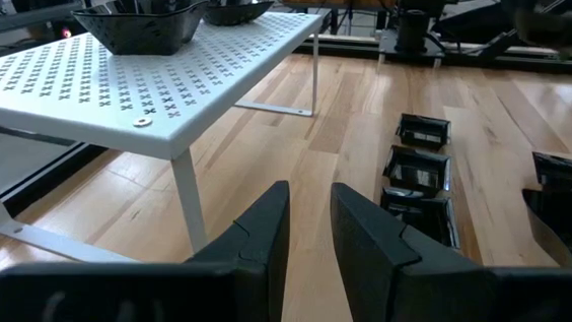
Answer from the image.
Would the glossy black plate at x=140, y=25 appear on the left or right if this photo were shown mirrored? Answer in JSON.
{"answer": "right"}

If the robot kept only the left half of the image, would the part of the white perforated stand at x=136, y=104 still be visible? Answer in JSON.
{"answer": "yes"}

